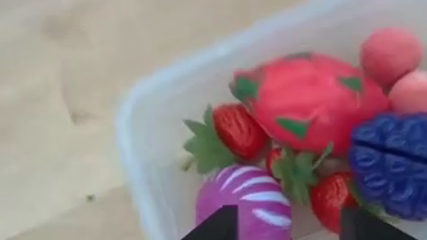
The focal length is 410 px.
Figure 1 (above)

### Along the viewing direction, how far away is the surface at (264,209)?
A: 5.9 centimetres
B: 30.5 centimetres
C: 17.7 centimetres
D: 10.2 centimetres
C: 17.7 centimetres

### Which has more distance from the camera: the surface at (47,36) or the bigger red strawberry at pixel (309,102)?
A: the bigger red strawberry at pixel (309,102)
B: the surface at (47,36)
B: the surface at (47,36)

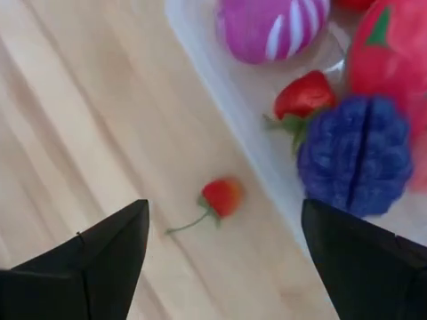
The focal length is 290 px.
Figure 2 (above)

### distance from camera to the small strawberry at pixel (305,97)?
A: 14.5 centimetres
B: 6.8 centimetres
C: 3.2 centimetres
A: 14.5 centimetres

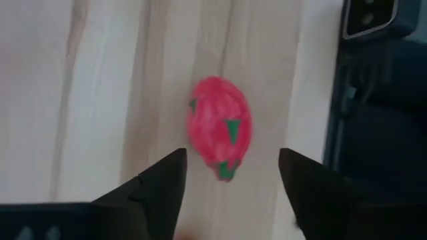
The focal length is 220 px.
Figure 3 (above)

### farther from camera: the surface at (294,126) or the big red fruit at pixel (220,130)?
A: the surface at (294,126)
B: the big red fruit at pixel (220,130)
A: the surface at (294,126)

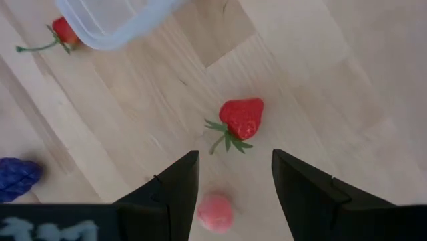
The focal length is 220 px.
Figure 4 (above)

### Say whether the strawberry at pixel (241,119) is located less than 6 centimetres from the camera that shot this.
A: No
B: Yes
A: No

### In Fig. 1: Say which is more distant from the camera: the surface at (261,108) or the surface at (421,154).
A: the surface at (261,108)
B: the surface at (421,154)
A: the surface at (261,108)

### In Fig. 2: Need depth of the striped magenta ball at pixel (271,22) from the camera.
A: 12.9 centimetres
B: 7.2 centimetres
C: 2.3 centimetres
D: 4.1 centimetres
A: 12.9 centimetres

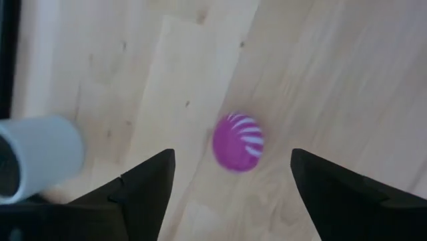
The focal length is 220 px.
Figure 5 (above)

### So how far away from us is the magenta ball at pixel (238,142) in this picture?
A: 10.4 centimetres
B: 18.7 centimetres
B: 18.7 centimetres

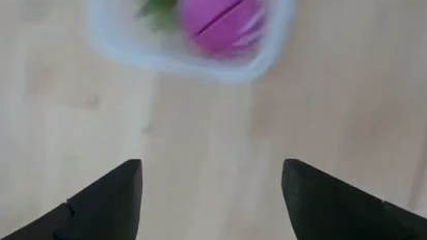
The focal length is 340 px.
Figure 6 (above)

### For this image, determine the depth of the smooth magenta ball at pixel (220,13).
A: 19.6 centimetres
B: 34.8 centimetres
A: 19.6 centimetres

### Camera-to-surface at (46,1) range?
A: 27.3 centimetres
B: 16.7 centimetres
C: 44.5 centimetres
A: 27.3 centimetres

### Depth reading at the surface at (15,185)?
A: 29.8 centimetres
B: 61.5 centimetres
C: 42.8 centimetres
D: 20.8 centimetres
A: 29.8 centimetres

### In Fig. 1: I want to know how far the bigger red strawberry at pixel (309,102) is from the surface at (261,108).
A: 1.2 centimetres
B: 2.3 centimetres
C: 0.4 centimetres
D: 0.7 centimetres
B: 2.3 centimetres

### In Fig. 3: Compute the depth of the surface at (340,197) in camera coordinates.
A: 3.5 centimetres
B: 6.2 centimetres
B: 6.2 centimetres

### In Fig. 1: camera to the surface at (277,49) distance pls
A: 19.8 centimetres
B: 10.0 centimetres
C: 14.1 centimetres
A: 19.8 centimetres

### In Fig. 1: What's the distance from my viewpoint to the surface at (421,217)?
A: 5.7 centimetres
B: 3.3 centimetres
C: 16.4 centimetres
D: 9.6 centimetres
C: 16.4 centimetres

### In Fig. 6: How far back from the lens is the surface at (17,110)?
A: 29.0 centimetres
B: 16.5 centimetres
A: 29.0 centimetres

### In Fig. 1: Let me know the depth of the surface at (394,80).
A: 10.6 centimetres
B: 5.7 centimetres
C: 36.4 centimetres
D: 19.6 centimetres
D: 19.6 centimetres

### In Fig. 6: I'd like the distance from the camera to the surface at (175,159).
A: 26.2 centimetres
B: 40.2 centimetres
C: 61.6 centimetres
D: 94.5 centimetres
A: 26.2 centimetres

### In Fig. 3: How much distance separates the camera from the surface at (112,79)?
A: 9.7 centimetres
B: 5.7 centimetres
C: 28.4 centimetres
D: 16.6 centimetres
D: 16.6 centimetres

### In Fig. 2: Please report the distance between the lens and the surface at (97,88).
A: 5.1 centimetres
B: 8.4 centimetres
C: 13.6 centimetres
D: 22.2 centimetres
D: 22.2 centimetres

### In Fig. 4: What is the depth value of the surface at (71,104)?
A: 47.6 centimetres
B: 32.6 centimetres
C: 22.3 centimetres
C: 22.3 centimetres

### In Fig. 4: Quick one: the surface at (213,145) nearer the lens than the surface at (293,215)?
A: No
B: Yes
A: No

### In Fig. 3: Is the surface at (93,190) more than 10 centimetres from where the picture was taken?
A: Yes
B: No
A: Yes

